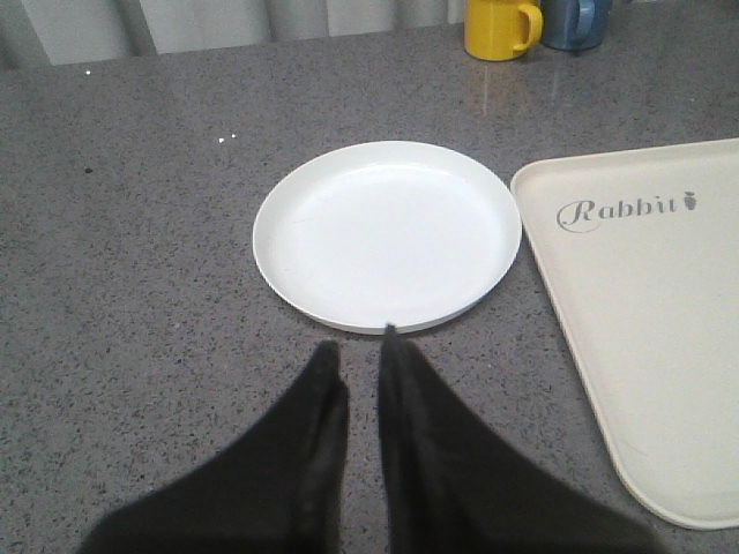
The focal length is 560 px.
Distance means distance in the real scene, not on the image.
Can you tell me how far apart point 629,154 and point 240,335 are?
0.312 metres

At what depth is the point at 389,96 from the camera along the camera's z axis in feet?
1.792

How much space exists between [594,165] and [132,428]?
1.190ft

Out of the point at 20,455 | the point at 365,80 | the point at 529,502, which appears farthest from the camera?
the point at 365,80

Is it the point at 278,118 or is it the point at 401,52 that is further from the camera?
the point at 401,52

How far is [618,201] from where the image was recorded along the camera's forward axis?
1.339ft

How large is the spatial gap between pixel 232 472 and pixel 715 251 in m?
0.376

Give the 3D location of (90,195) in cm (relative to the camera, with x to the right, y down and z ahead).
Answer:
(-23.3, -4.7, 47.5)

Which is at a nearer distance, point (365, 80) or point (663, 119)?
point (663, 119)

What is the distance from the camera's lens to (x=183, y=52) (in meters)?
0.648

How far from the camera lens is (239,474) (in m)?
0.069

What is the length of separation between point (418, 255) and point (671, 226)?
17.0 centimetres

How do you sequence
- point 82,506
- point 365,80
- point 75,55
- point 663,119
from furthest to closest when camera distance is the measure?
point 75,55, point 365,80, point 663,119, point 82,506

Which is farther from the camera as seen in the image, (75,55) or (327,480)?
(75,55)

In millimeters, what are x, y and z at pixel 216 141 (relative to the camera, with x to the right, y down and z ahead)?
(-140, -100, 516)

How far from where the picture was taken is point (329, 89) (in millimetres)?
565

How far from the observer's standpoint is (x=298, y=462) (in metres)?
0.072

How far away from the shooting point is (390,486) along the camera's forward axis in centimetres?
9.9

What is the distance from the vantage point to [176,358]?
1.149ft

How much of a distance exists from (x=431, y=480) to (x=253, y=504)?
0.025 meters

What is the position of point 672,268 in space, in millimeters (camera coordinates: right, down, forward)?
(189, 11, 357)

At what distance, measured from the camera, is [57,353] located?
0.361m

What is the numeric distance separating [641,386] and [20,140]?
56.7 cm
